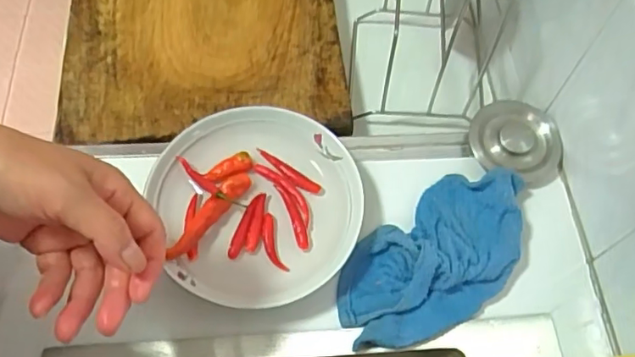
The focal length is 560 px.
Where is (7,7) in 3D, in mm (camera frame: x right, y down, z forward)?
(-864, -479, 1558)

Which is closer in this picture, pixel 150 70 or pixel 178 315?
pixel 178 315

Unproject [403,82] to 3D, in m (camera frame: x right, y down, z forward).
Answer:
(0.122, -0.137, 0.792)

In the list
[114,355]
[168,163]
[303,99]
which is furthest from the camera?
[303,99]

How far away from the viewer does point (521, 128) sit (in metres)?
0.508

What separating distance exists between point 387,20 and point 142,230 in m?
0.472

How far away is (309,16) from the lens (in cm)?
66.0

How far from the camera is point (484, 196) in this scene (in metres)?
0.476

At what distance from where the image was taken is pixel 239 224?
46.9 cm

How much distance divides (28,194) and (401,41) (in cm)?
54.9

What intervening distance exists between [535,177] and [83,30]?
0.512 m

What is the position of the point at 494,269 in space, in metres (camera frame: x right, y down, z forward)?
(0.144, 0.074, 0.458)

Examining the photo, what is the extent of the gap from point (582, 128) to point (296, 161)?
26.4 centimetres

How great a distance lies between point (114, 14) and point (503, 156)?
468mm

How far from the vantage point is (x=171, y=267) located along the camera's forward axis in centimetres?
44.0

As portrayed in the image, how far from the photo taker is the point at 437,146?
52.4cm

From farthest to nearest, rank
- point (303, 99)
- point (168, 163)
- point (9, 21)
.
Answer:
point (9, 21) > point (303, 99) > point (168, 163)

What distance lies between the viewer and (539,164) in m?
0.505

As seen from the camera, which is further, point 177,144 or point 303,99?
point 303,99

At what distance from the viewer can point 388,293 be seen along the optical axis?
0.449 m

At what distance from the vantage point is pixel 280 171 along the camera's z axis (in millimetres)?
495

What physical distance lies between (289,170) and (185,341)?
163mm

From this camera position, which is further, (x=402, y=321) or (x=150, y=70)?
(x=150, y=70)
